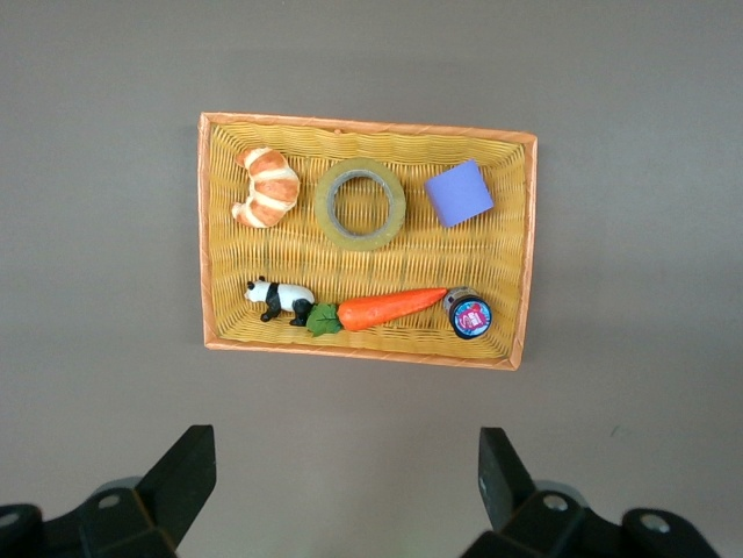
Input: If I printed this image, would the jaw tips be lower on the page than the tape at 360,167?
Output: Yes.
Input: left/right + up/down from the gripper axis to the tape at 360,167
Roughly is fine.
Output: Left by 1 centimetre, up by 17 centimetres.
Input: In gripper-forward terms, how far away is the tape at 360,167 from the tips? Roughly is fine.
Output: 39 centimetres.
